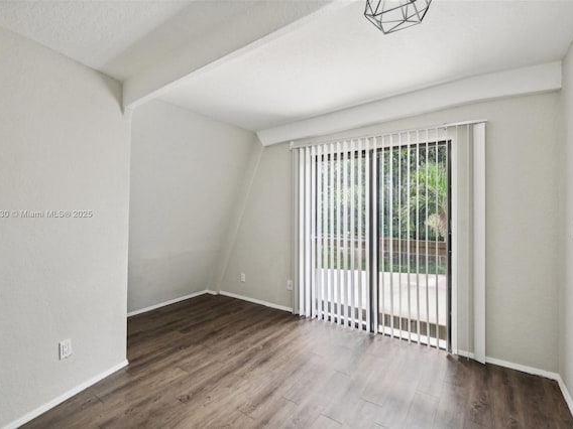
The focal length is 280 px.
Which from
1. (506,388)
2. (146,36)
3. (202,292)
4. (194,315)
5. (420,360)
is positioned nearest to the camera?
(146,36)

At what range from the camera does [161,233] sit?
11.5 feet

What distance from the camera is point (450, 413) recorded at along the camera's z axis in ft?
6.13

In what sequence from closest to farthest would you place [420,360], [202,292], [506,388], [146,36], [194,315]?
[146,36] → [506,388] → [420,360] → [194,315] → [202,292]

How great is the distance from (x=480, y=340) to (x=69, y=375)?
3.25m

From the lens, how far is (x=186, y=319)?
137 inches

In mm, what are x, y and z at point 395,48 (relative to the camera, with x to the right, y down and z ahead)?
(749, -1137, 1937)

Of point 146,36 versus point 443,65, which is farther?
point 443,65

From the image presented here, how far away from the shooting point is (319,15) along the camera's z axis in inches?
51.9

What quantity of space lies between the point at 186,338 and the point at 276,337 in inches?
37.5

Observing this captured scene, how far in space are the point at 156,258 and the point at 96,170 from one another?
172cm

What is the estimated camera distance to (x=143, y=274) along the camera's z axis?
3552 millimetres

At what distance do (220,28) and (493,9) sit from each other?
1.55m

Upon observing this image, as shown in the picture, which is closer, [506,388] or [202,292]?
[506,388]

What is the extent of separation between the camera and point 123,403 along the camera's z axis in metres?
1.94

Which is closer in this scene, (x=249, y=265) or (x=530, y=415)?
(x=530, y=415)

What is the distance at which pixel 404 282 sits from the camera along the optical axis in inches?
112

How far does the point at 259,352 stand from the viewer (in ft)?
8.78

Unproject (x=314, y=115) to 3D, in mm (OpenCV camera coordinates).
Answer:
(320, -1151, 3270)

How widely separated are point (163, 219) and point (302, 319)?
209cm

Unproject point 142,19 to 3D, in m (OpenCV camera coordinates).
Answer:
(-0.82, -1.11, 1.60)

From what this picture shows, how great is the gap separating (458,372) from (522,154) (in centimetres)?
187

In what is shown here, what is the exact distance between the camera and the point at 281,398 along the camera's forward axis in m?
2.02
